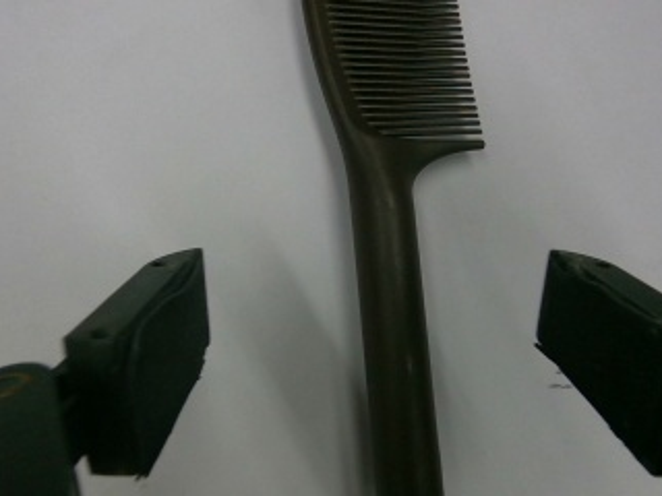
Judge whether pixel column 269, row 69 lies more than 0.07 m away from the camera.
yes

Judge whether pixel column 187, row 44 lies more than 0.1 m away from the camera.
yes

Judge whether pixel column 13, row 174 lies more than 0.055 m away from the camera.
yes

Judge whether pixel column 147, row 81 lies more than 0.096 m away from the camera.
yes

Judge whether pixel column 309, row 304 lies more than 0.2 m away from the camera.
no

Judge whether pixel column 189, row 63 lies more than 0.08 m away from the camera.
yes

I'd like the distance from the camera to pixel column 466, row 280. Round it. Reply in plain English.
0.14 m from the camera.

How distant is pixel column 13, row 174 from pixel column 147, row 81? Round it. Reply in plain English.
Somewhere around 0.05 m.

